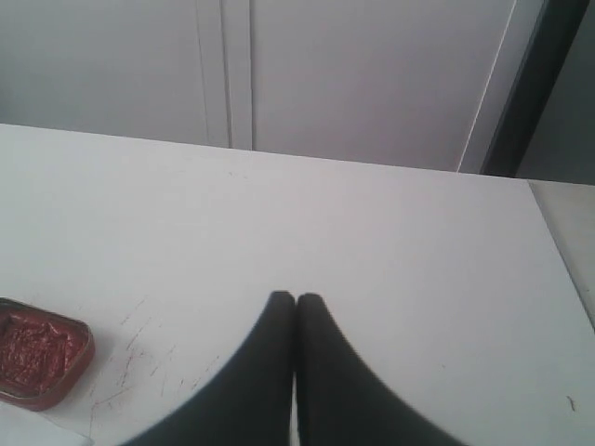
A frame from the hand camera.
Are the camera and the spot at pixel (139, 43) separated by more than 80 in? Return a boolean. false
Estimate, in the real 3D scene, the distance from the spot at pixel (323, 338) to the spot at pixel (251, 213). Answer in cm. Just about 49.8 cm.
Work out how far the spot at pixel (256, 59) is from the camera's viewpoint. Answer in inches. The depth is 34.6 in.
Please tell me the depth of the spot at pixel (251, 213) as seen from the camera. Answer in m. 0.581 m.
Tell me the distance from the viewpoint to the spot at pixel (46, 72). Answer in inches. Roughly 38.9 in.
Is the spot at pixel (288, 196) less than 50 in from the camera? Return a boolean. true
